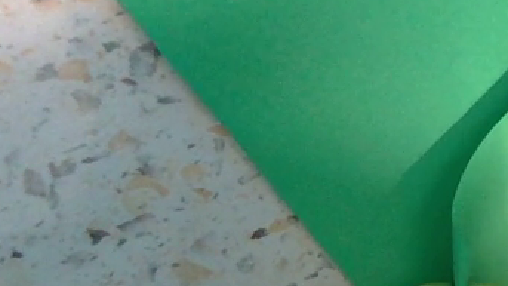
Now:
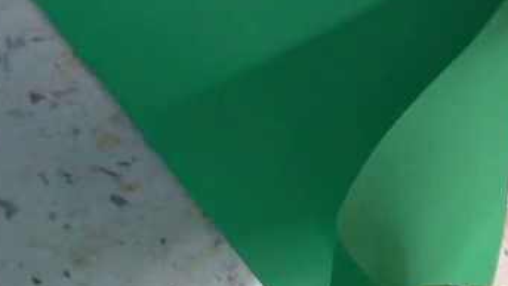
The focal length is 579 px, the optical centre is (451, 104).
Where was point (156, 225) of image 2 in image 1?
out of view
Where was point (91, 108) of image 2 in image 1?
[169, 236]
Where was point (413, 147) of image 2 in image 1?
out of view
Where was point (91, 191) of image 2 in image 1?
out of view
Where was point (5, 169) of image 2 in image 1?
out of view
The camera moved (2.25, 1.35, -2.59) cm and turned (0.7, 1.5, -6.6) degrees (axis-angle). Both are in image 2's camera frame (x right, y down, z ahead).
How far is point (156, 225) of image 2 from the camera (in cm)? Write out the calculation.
Same point in image 1: out of view, so can't triangulate
Depth ≈ 11.0 cm
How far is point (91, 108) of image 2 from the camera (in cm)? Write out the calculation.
Same point in image 1: (169, 236)
Lens distortion: too large to triangulate
Depth ≈ 10.4 cm
